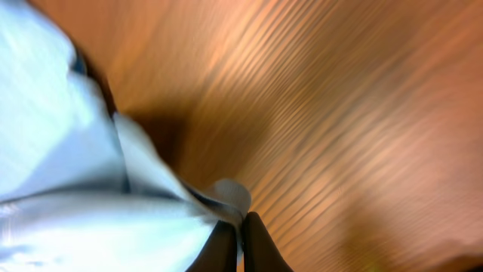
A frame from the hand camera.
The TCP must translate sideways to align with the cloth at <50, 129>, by eight inches left.
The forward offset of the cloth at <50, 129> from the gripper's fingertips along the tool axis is six inches.
